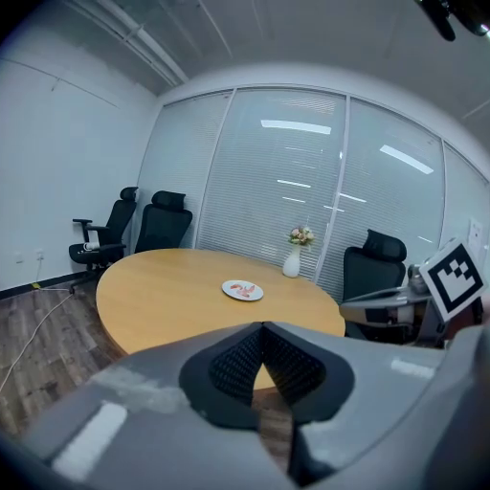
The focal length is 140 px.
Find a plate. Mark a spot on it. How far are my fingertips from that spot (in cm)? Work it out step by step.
Where the fingertips would meet: at (265, 313), depth: about 11.0 cm
Plate: at (239, 290), depth: about 50.9 cm
Forward = object depth - fingertip depth = 50.9 - 11.0 = 39.9 cm
Right of the fingertips: about -6.6 cm
Down from the fingertips: about 10.6 cm
Straight-line distance = sqrt(forward^2 + right^2 + down^2) = sqrt(39.9^2 + (-6.6)^2 + 10.6^2) = 41.8 cm
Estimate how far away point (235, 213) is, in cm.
113.6
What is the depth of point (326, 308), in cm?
50.5
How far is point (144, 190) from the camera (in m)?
1.382
